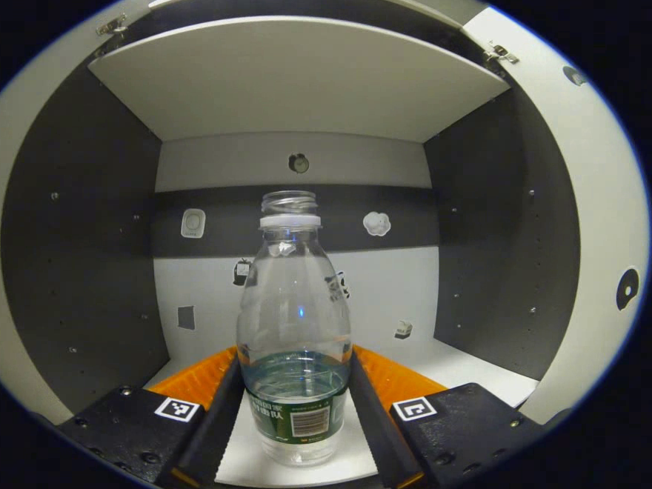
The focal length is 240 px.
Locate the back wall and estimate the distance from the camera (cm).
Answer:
(386, 284), 36.6 cm

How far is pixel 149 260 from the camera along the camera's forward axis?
0.873 ft

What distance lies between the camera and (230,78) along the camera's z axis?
0.19 m

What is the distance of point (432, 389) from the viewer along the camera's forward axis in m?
0.08

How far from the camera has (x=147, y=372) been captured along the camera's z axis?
204mm

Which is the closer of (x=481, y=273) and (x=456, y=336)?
(x=481, y=273)

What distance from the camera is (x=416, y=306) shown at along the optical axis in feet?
1.25

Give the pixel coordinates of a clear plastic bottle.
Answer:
[295,321]

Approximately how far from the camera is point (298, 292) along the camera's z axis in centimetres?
10.5

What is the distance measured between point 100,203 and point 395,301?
17.12 inches

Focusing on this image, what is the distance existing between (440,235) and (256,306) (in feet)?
1.26

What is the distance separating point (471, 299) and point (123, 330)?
0.48 m

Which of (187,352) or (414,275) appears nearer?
(187,352)

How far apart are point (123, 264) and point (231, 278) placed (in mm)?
149

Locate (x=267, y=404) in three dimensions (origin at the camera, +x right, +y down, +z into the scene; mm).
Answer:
(-27, 95, 94)

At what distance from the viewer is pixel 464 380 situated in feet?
0.75

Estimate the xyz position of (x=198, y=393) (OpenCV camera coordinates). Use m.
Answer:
(-0.053, 0.076, 0.073)

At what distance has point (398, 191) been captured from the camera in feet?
1.26

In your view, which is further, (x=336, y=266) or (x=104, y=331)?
(x=336, y=266)
